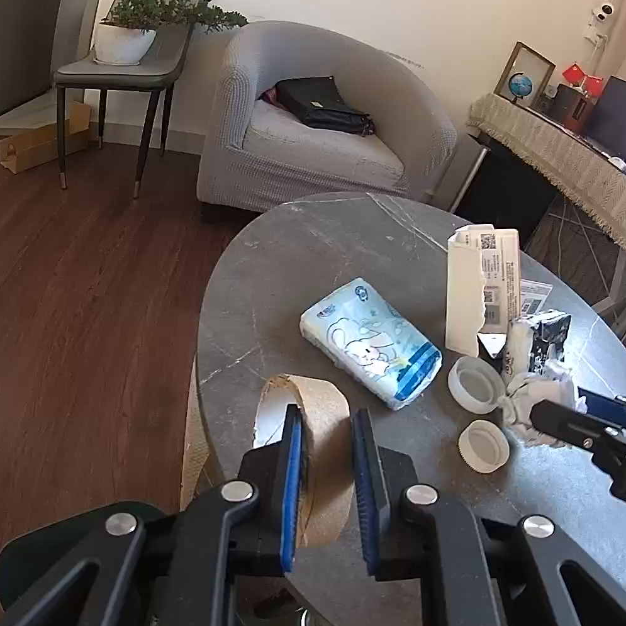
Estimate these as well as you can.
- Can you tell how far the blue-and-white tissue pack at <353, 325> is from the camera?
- 0.220 m
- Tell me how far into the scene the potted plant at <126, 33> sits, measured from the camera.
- 0.837 m
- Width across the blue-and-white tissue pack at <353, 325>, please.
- 0.075 m
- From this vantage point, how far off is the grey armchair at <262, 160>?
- 0.977 m
